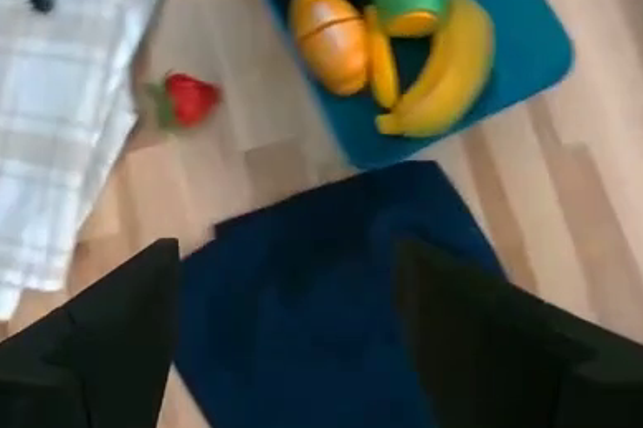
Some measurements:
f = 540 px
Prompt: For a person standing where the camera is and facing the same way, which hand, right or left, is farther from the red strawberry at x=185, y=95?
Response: right

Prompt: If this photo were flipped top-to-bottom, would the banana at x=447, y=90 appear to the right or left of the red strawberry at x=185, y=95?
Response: right

